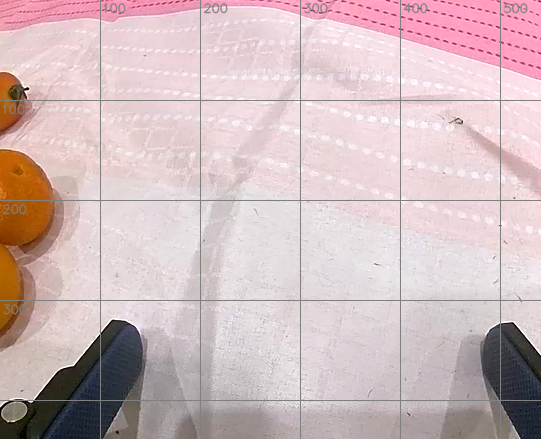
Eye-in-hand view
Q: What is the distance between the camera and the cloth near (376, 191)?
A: 138 millimetres
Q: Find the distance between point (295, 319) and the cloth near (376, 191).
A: 54 millimetres
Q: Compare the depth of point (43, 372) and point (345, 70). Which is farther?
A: point (345, 70)
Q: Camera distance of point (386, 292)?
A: 117 millimetres
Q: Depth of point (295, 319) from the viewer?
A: 115 millimetres
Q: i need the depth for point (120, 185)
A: 153 millimetres
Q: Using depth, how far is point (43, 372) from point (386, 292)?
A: 114 millimetres
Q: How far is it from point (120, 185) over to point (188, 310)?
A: 63 millimetres
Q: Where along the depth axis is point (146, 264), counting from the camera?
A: 132 millimetres
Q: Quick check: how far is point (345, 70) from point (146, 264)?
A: 122 millimetres
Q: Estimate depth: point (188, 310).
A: 121 millimetres
